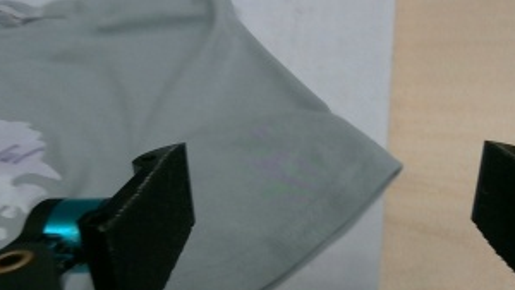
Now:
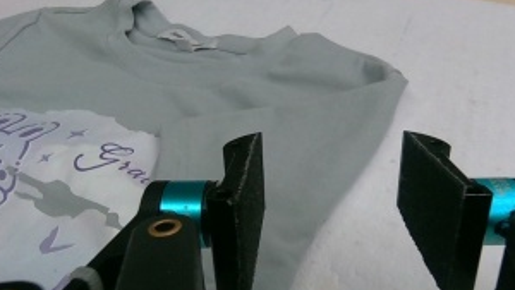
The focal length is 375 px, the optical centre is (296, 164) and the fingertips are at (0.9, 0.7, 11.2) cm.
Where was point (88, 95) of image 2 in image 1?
out of view
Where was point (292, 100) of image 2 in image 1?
[122, 47]
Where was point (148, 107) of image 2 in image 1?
out of view
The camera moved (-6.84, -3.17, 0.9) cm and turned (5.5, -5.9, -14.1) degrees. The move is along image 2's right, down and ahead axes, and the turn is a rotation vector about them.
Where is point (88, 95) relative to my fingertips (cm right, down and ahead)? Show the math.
Same point in image 1: out of view, so can't triangulate
Depth ~ 28.0 cm
Right of the camera ~ -15.7 cm
Down from the camera ~ -5.2 cm
Offset = (right, down, depth) - fingertips = (-15.7, -5.2, 28.0) - (0.9, 0.7, 11.2) = (-16.6, -5.9, 16.8) cm
Would the fingertips close on that exact spot? no
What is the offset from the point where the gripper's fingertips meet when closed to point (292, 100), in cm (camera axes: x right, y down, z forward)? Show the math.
Same point in image 1: (122, 47)
Lens distortion: small
Without the rotation = (122, 47) rotated by (-5.5, 5.9, 14.1) degrees = (198, 57)
Parallax in x = 198 - 292 = -94 px
Pixels from centre = 198 - 296 = -98 px
Depth = (focal length * move right - pixels from centre * move ahead) / parallax = (375 * (-6.84) - (-98) * 0.9) / (-94) = (-2565 - (-88.2)) / (-94) = -2476.8 / (-94) = 26.3 cm
Right of the camera = (x - centre x) * depth / focal length = (292 - 296) * 26.3 / 375 = -0.3 cm
Down from the camera = (y - centre y) * depth / focal length = (100 - 164) * 26.3 / 375 = -4.5 cm
Offset = (right, down, depth) - fingertips = (-0.3, -4.5, 26.3) - (0.9, 0.7, 11.2) = (-1.2, -5.2, 15.1) cm
Would the fingertips close on that exact spot? no
